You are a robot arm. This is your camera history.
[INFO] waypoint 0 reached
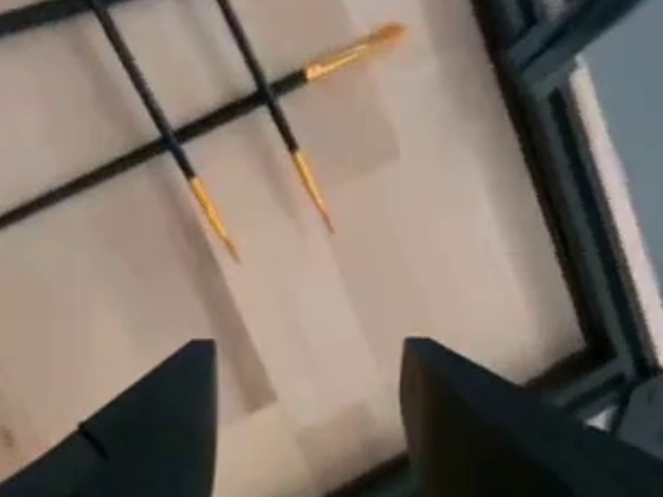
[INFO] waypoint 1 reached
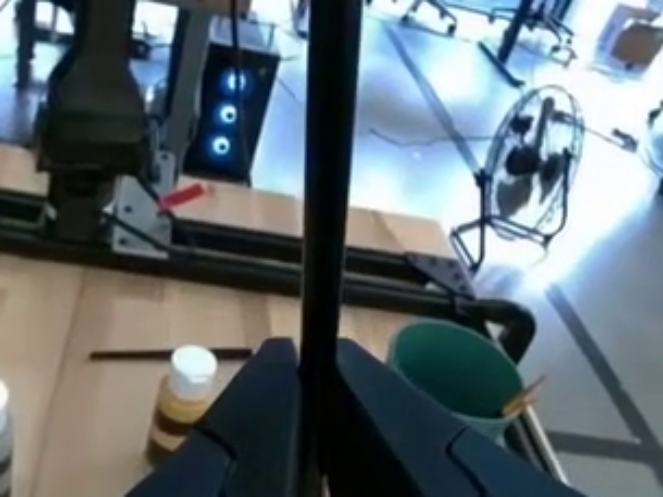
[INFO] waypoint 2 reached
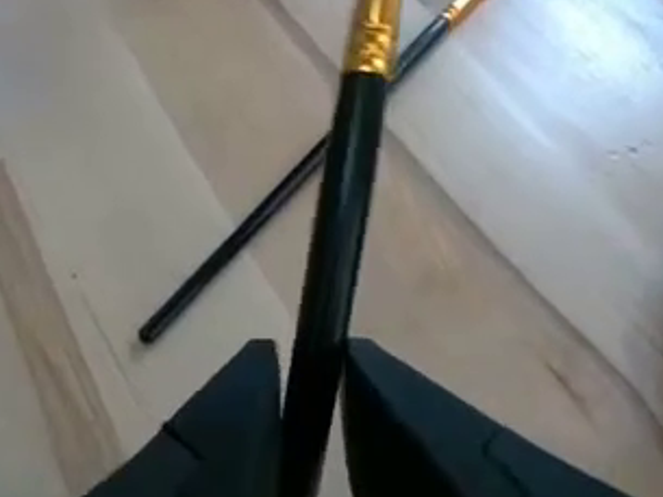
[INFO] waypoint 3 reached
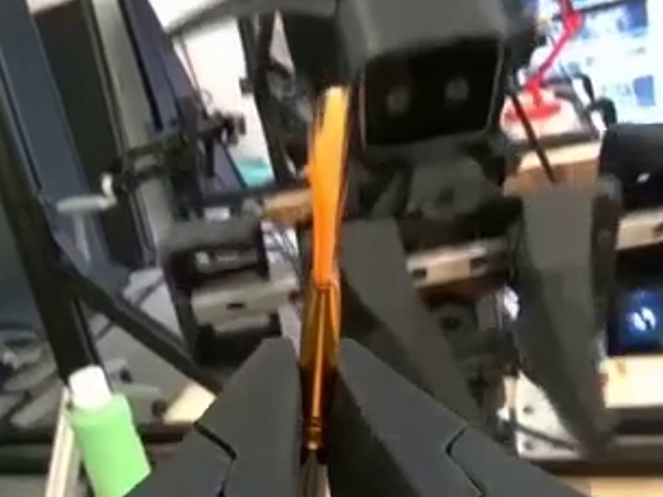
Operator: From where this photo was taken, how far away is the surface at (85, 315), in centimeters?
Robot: 64.9 cm
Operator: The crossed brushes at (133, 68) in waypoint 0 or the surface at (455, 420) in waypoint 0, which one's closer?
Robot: the surface at (455, 420) in waypoint 0
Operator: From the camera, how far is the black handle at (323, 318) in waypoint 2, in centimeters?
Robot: 9.7 cm
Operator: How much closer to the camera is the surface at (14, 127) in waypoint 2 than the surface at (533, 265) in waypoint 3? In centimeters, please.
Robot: 2.9 cm
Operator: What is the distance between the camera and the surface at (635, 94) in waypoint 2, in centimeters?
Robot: 20.9 cm
